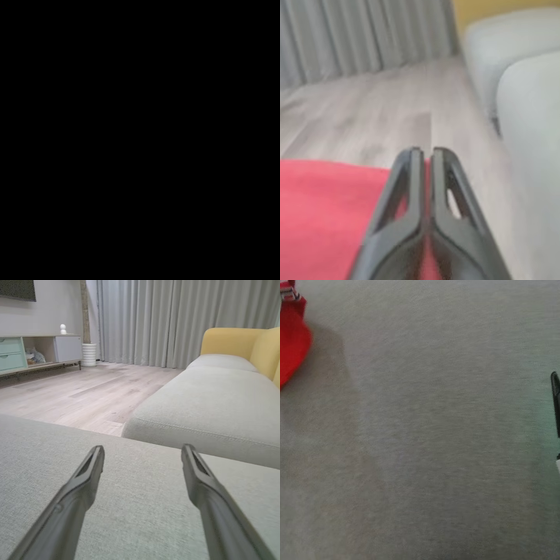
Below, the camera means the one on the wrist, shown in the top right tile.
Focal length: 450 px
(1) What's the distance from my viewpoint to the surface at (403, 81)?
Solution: around 3013 mm
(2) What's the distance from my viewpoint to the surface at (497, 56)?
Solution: around 1688 mm
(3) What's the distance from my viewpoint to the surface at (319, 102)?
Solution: around 2946 mm
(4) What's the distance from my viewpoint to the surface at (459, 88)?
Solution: around 2566 mm
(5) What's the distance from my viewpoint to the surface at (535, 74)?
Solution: around 1234 mm
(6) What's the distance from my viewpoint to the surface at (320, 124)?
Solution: around 2497 mm
